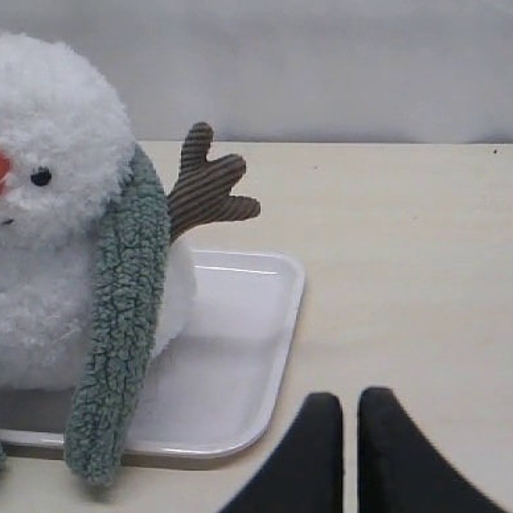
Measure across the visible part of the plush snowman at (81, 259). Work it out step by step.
Actual size ≈ 20.3 cm
Edges: (81, 56), (81, 477)
Size in pixels = 477 - 56 = 421 px
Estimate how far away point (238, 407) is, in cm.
37.3
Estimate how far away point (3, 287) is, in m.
0.313
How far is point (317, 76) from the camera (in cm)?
66.9
